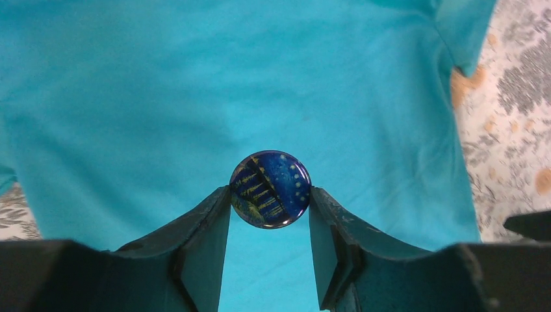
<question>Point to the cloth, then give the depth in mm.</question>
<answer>column 195, row 97, 239 mm</answer>
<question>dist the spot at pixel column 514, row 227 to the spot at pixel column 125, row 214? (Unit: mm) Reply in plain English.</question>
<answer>That's roughly 342 mm.</answer>
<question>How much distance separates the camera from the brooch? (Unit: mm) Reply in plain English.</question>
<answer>Maybe 140 mm.</answer>
